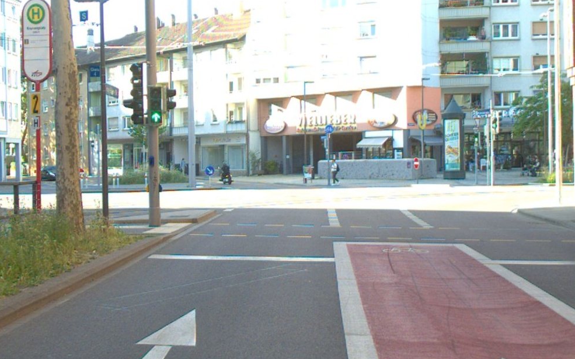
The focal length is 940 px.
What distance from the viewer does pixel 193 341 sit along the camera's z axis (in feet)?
26.5

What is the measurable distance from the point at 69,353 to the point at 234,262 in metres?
6.77

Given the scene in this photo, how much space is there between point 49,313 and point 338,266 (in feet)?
17.8

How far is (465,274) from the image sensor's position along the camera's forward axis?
13040 millimetres

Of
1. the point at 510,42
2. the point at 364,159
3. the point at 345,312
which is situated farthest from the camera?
the point at 510,42

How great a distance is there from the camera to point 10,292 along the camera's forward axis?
9.82 m

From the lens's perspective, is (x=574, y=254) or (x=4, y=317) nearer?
(x=4, y=317)

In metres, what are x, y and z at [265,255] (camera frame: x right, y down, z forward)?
(-0.36, 1.17, 15.31)

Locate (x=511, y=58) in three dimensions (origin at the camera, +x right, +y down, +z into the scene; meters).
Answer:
(18.88, -9.74, 80.74)

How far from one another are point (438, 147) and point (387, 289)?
69758 mm

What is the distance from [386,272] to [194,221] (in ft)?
35.2

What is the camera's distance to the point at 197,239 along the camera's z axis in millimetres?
18102

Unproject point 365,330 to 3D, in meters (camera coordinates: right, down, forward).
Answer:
(0.72, 1.33, 8.80)

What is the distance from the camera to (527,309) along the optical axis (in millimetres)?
10192

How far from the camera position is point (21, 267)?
11.1m

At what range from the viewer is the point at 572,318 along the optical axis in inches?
377

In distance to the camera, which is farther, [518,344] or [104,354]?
[518,344]

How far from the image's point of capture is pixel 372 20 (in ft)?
256

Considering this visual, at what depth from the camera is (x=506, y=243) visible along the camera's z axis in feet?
58.2

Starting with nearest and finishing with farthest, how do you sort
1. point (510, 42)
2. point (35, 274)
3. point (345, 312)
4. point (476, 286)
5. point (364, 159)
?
point (345, 312), point (35, 274), point (476, 286), point (364, 159), point (510, 42)

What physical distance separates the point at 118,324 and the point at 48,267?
130 inches

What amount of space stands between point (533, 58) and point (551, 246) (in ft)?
217

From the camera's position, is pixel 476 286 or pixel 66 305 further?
pixel 476 286
